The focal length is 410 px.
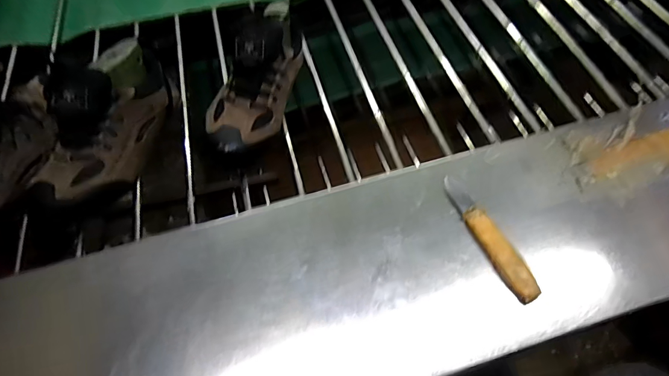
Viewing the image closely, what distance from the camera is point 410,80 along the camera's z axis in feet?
2.116

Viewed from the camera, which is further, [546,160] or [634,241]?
[546,160]

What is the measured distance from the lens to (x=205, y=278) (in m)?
0.438

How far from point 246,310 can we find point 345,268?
4.36 inches

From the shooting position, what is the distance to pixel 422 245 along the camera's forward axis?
0.447 metres

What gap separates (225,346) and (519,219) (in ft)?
1.150

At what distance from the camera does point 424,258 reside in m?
0.439

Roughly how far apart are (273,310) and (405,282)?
0.459 ft

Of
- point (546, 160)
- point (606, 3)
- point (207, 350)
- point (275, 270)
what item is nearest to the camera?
point (207, 350)

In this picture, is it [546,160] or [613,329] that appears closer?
[546,160]

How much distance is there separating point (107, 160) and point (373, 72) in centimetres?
74.5

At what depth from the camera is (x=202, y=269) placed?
444mm

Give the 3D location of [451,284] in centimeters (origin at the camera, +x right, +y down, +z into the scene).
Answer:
(12.2, 10.1, 42.0)

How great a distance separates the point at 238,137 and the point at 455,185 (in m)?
0.274

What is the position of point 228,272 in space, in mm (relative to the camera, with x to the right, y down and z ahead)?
(-114, 91, 441)

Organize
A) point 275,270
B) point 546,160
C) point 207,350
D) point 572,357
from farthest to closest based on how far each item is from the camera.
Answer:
point 572,357
point 546,160
point 275,270
point 207,350

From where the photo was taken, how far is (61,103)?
49.3cm

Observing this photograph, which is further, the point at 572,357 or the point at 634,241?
the point at 572,357

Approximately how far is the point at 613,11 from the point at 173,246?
802 millimetres

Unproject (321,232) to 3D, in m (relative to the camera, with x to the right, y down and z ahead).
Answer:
(-0.014, 0.050, 0.458)

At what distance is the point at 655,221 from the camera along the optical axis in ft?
1.488

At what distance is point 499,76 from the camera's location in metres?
0.642

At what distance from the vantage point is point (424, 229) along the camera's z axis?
45.8 cm
